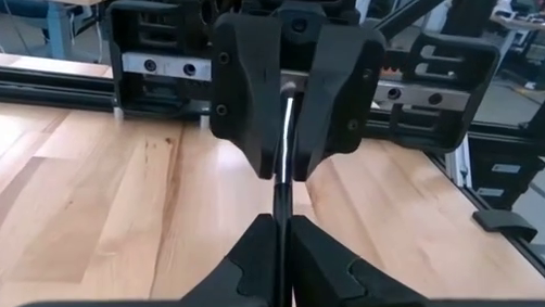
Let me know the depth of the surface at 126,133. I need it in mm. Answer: ~401 mm.
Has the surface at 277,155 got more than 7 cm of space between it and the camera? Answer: Yes.
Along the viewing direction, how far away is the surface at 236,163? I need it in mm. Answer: ~389 mm.
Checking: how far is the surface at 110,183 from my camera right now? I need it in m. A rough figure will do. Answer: ~0.32 m.
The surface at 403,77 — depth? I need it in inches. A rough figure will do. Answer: ~7 in.
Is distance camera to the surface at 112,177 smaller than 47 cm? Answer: Yes.
